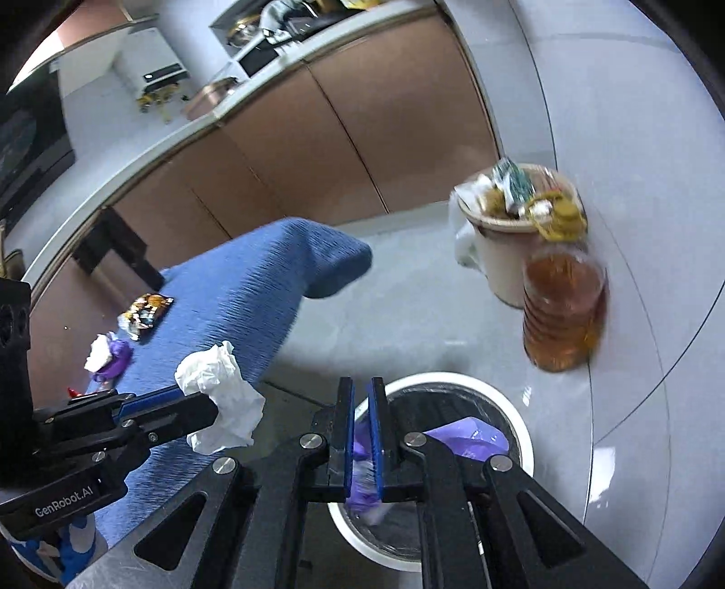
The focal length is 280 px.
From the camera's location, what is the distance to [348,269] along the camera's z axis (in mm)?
402

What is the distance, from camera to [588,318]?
0.347m

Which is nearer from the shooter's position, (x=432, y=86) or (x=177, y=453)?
(x=177, y=453)

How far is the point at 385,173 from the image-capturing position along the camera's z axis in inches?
34.26

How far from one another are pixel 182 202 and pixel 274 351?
78.2 centimetres

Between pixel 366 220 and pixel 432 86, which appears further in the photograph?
pixel 366 220

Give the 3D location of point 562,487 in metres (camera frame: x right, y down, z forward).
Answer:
(0.379, 0.321, 0.332)

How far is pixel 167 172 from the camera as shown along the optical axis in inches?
26.40

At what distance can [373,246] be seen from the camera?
1071 mm

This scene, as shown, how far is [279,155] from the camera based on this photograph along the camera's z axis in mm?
910

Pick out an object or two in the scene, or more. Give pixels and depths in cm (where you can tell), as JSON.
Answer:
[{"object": "tissue", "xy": [222, 399], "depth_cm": 12.6}, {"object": "purple wrapper", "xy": [363, 494]}, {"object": "snack packet", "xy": [147, 313], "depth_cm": 36.1}]

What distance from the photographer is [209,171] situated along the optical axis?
816 mm

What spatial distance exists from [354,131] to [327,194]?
0.972ft

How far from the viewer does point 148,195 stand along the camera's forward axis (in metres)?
0.626

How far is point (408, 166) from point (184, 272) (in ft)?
2.445

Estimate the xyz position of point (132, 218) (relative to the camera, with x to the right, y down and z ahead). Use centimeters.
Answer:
(-66.7, -28.6, 58.9)

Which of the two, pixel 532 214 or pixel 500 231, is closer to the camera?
pixel 532 214

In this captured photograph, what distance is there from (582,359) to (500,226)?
343 millimetres
